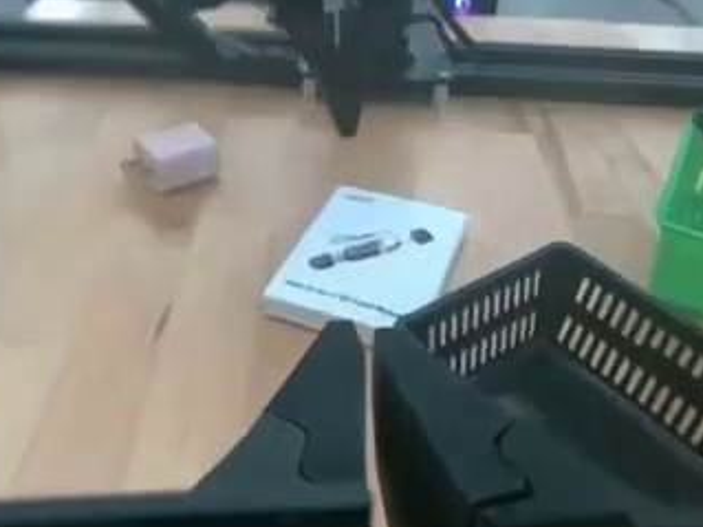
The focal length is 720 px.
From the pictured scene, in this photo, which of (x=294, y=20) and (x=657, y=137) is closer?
(x=294, y=20)

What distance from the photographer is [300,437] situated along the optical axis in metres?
0.069

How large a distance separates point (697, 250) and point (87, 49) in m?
0.486

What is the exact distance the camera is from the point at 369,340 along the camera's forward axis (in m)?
0.353

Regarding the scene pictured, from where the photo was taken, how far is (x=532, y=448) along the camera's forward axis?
2.77 inches

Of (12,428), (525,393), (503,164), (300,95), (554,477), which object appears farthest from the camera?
(300,95)

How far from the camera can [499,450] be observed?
6.9 cm

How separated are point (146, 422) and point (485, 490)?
0.282m

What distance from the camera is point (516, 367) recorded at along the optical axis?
0.361 m

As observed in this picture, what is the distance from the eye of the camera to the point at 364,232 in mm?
417

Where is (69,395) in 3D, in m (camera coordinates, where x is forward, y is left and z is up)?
(0.328, 0.132, -0.062)

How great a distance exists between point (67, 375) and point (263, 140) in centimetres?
24.8

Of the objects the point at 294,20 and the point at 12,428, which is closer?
the point at 12,428

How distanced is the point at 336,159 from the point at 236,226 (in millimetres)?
105

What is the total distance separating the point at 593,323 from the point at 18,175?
372mm

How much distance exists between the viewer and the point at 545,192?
49.3 centimetres

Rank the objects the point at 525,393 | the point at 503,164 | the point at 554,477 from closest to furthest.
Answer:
the point at 554,477
the point at 525,393
the point at 503,164

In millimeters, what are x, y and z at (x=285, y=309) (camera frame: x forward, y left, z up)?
(373, 35, -24)

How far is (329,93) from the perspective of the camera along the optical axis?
39.4 cm

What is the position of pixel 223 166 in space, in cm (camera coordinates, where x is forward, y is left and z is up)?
(49.5, 9.0, 6.8)

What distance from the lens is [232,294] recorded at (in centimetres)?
39.1

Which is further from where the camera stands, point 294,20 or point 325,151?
point 325,151

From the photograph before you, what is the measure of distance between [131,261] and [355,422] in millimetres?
357
